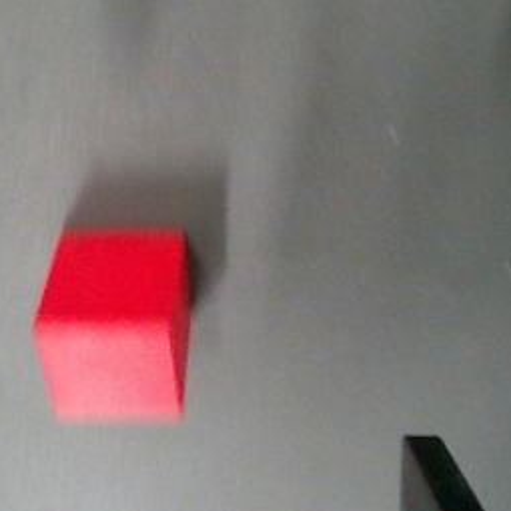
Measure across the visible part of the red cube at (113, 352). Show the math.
Actual size ≈ 5.1 cm
Edge pixels: (113, 229), (113, 421)
Apparent size = 421 − 229 = 192 px
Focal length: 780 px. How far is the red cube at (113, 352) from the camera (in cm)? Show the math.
Depth = focal length × actual size ÷ apparent size = 780 × 5.1 ÷ 192 = 20.7 cm
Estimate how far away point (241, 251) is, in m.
0.218
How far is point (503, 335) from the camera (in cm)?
22.9
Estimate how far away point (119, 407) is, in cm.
20.3
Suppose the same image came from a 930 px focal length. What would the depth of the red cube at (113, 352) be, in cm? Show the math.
Depth = focal length × actual size ÷ apparent size = 930 × 5.1 ÷ 192 = 24.7 cm
